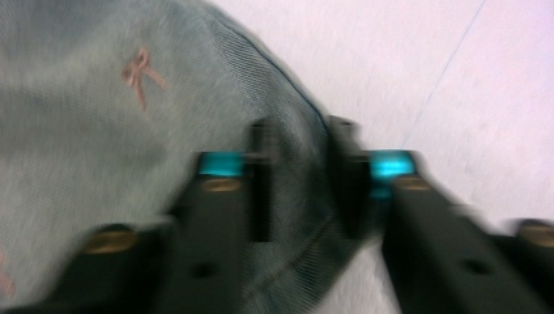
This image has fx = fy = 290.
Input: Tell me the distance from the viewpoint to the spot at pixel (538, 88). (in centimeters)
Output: 12.7
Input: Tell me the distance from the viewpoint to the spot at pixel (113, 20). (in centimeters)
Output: 11.7
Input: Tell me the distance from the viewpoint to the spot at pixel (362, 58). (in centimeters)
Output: 12.9
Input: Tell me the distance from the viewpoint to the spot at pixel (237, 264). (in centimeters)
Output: 5.1
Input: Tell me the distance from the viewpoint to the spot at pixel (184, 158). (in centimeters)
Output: 11.3
